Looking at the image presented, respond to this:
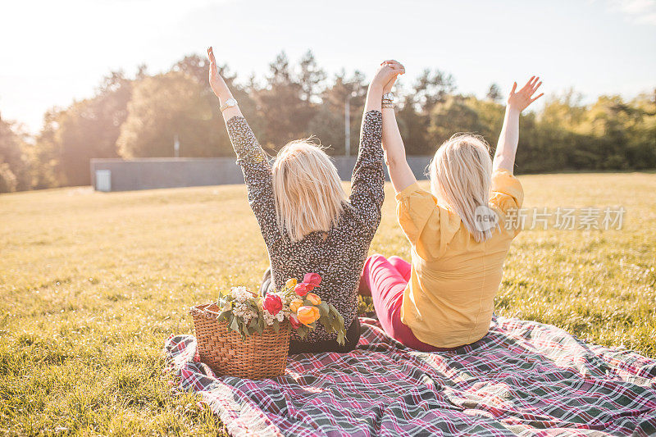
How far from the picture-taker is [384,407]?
2.28 m

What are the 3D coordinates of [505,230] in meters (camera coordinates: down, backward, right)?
(0.07, -2.55, 1.01)

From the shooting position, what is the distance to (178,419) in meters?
2.30

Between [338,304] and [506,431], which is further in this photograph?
[338,304]

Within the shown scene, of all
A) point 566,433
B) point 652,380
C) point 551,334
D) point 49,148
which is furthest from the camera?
point 49,148

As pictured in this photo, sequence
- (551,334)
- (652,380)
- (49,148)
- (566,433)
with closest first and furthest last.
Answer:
(566,433) → (652,380) → (551,334) → (49,148)

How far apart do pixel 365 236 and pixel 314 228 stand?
32cm

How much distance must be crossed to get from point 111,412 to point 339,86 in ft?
144

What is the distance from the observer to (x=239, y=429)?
2062 millimetres

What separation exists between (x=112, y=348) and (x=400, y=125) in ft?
125

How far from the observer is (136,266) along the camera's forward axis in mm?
5871

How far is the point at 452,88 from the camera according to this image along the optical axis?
155ft

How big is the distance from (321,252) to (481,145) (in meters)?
1.10

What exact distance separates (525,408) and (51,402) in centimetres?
254

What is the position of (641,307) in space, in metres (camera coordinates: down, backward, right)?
(0.75, -3.77, 2.65)

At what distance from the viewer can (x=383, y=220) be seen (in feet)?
28.0

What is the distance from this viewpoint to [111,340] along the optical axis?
11.0ft

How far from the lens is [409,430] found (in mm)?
2076

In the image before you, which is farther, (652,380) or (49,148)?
(49,148)

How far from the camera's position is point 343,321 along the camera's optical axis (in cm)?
260

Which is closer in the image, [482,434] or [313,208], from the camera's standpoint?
[482,434]

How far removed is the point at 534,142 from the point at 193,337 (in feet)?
133

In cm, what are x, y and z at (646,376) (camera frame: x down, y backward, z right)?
(89, -251, 179)
